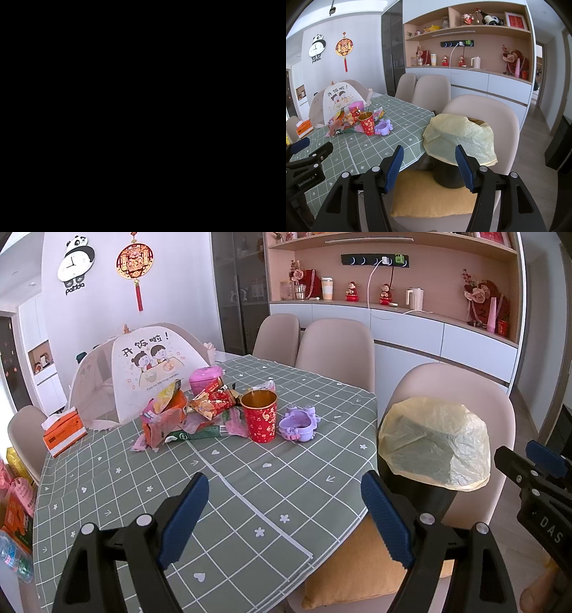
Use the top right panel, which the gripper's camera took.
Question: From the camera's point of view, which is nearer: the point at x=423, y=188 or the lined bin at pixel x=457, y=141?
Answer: The lined bin at pixel x=457, y=141

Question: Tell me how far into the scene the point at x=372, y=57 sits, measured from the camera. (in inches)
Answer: 71.7 in

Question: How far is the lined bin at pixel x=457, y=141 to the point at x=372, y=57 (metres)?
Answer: 2.407 m

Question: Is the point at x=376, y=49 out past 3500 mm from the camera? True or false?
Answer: False

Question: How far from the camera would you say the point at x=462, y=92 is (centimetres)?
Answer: 111.1 cm

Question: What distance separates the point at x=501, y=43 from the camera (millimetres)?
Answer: 782 mm

